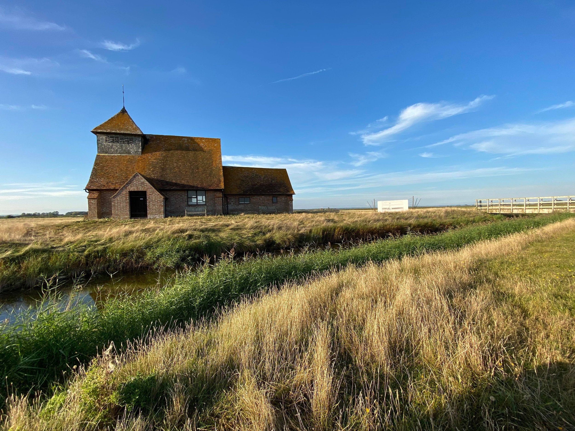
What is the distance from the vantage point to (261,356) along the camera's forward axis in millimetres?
2766

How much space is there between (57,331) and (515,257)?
10.2 m

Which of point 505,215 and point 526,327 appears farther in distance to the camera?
point 505,215

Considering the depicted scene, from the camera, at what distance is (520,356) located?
2.64 meters

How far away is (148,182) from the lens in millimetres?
21938

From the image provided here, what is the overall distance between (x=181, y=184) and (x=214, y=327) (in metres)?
23.1

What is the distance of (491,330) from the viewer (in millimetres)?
2979

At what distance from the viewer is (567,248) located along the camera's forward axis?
7.75m

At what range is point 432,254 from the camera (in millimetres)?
8211

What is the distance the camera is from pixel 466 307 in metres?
3.76

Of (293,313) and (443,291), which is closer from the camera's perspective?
(293,313)

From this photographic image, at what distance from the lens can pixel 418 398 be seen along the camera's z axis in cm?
216

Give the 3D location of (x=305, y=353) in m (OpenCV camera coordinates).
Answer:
(0.19, 1.49, 2.69)

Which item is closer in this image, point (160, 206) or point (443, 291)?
point (443, 291)

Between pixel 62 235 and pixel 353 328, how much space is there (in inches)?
554

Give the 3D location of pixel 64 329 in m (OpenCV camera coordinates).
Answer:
(-3.06, 1.57, 3.43)

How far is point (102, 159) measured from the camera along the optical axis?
2427 cm

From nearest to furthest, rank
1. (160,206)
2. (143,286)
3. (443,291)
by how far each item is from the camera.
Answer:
(443,291)
(143,286)
(160,206)

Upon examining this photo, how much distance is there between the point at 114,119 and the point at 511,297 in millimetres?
32693

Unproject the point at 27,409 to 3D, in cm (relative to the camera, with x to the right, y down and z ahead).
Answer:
(-224, 167, 216)

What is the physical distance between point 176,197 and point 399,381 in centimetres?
2501

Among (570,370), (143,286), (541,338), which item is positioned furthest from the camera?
(143,286)

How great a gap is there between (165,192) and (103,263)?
630 inches
